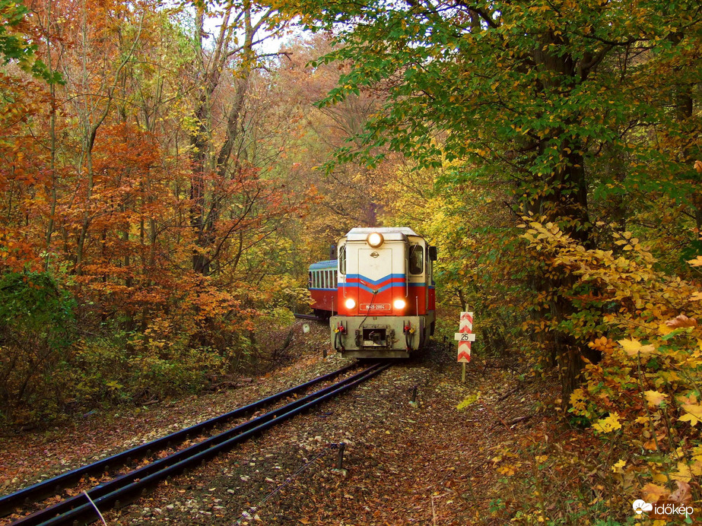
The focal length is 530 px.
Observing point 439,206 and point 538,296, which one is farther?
point 439,206

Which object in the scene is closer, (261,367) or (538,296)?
(538,296)

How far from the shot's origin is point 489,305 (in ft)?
29.9

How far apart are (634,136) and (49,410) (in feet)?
48.5

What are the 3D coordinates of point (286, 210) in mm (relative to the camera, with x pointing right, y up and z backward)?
(-1888, 1544, -15336)

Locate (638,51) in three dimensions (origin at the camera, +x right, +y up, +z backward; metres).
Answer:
(5.12, 3.78, -9.36)

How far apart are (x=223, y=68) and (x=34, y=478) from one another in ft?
44.1

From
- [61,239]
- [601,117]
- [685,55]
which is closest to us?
[601,117]

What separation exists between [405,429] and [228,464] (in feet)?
11.2

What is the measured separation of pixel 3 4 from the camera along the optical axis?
5.89m

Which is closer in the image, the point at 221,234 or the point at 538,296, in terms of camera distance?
the point at 538,296

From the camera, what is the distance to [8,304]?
8.76m

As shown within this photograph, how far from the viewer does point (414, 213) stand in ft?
65.1

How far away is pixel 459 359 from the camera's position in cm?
1184

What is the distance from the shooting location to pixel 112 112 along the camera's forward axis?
14.3 meters

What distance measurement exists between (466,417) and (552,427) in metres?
3.24

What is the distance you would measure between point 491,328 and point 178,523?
12.6 metres

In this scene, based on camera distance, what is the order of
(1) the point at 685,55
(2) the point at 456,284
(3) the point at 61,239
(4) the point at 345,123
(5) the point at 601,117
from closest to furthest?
(5) the point at 601,117
(1) the point at 685,55
(2) the point at 456,284
(3) the point at 61,239
(4) the point at 345,123

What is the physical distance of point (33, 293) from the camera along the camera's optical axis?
9.09m

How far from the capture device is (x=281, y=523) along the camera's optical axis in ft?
17.3

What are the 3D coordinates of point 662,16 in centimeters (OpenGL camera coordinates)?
(357, 283, -603)

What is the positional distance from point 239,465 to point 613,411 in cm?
436

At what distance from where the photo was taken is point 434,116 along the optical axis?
679 cm
